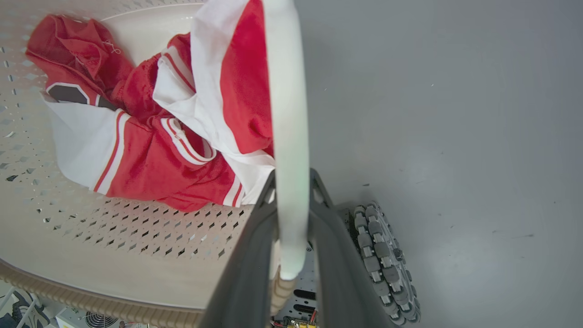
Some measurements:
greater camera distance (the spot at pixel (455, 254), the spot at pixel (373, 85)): the spot at pixel (455, 254)
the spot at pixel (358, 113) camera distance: 40.1 cm
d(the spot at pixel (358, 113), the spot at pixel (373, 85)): 5.3 cm
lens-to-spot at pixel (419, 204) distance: 43.6 cm
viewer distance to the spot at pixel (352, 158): 43.3 cm
